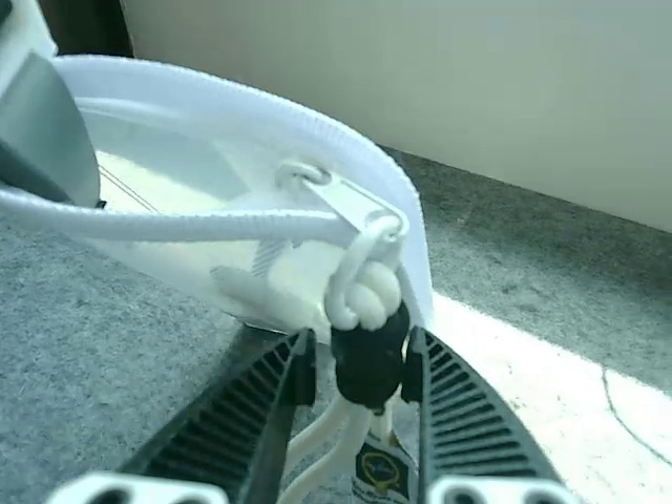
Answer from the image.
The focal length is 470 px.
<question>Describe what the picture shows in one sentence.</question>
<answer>A gripper with black ribbed fingers holds a black piece on the white cord of a zipper pull, attached to a translucent white zippered pouch above a grey, speckled surface.</answer>
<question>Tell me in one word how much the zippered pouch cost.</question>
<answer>Unknown</answer>
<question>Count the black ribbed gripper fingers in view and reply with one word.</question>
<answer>Two</answer>
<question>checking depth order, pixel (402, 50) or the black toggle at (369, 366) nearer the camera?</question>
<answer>The black toggle at (369, 366)</answer>
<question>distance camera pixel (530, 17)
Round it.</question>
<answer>14 inches</answer>
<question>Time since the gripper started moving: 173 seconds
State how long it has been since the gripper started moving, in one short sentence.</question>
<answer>It has been 173 seconds.</answer>
